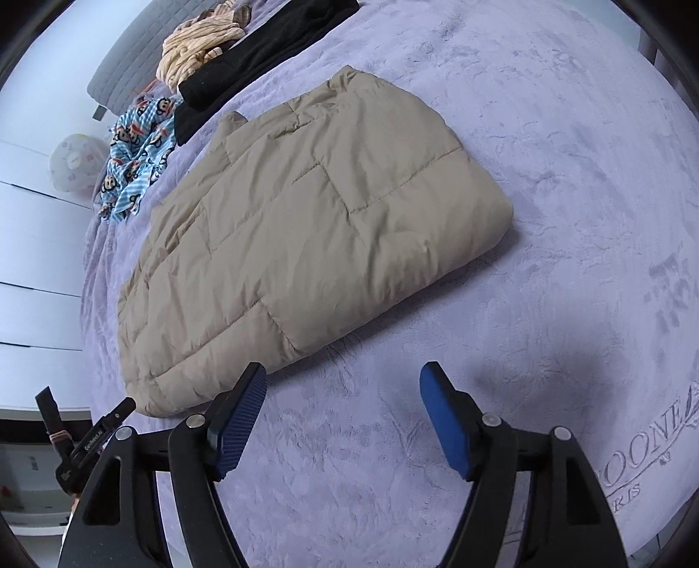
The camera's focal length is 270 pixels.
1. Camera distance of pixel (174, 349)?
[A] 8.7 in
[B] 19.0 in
A
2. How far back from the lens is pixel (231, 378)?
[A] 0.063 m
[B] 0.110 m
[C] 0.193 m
C
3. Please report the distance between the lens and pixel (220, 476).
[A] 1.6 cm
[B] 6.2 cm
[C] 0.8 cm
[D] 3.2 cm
B
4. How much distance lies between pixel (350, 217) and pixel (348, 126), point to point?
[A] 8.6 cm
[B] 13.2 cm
A
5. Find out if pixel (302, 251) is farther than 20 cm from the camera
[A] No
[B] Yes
A
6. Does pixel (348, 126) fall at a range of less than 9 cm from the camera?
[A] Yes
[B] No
B
